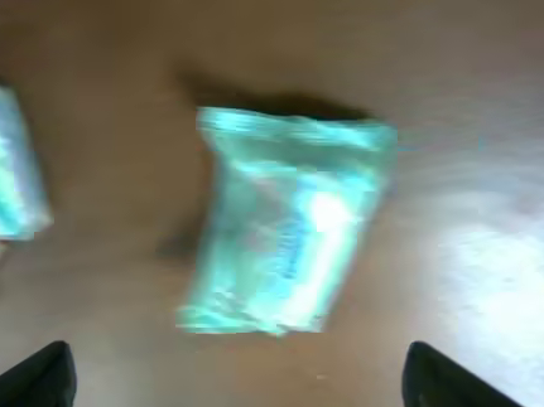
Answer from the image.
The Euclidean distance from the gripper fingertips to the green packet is 103mm.
